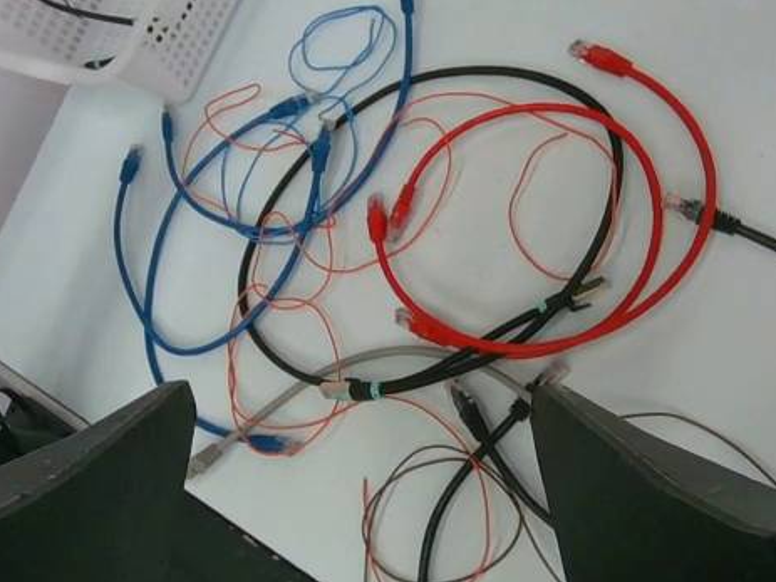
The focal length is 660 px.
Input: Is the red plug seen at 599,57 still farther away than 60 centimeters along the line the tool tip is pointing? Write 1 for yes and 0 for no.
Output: 0
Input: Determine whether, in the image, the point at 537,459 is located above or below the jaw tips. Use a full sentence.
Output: The point at 537,459 appears below the jaw tips in the image.
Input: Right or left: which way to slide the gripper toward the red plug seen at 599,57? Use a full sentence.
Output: From the hand's current position, the red plug seen at 599,57 is to the right.
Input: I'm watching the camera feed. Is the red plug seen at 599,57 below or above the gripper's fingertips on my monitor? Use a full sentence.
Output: In the shot, the red plug seen at 599,57 is above the gripper's fingertips.
